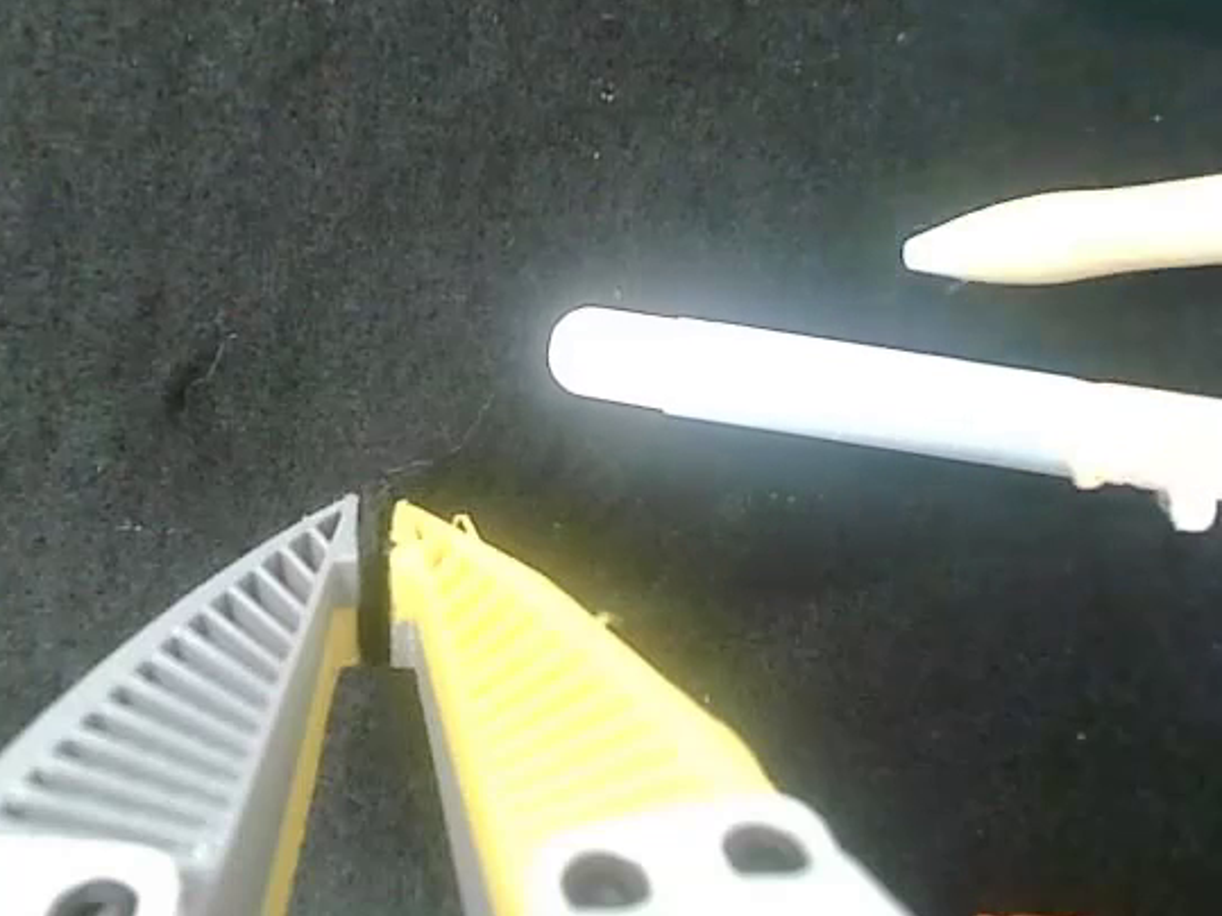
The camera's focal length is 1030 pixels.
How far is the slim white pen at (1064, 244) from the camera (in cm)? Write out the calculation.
Physical span ≈ 1.1 cm
Edges: (1059, 194), (1068, 280)
Span in the image = √((1068 - 1059)² + (280 - 194)²) = 86 px
Distance from the camera = focal length × physical span / span in the image = 1030 × 1.1 / 86 = 13.2 cm
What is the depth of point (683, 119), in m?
0.143
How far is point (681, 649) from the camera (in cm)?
14.3
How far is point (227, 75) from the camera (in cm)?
14.9
